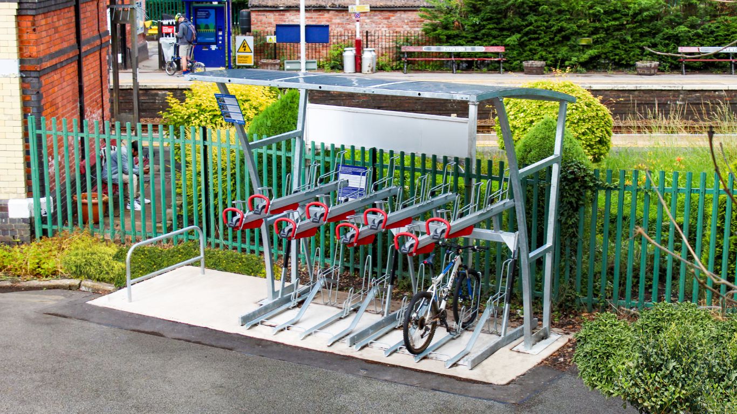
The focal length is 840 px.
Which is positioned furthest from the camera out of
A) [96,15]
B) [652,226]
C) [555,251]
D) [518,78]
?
[518,78]

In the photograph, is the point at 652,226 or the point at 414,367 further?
the point at 652,226

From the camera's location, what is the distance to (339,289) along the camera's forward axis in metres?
9.30

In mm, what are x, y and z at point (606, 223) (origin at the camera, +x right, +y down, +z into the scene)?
(2264, 162, 7938)

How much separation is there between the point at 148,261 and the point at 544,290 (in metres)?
4.63

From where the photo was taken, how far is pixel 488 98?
6387 millimetres

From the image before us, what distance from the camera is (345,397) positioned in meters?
6.66

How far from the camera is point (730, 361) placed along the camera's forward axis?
5.14m

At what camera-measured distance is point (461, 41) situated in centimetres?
3300

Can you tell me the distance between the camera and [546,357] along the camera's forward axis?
24.4 feet

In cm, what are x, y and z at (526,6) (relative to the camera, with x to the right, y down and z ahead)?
(626, -795, 3303)

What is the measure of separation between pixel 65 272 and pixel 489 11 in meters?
26.3

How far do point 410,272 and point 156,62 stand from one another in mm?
27737

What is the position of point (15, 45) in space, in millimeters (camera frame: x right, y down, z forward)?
(-4238, -1942, 10039)

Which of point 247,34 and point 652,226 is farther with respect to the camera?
point 247,34

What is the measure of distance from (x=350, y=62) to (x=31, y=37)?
2176 centimetres

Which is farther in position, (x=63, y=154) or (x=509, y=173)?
(x=63, y=154)

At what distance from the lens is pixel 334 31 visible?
34.3 m

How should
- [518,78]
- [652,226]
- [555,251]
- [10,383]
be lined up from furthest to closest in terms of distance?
[518,78] → [652,226] → [555,251] → [10,383]

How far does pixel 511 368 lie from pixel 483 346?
492 millimetres

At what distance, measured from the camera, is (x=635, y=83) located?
27234mm

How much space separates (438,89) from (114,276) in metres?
4.61

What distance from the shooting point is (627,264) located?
8.10m
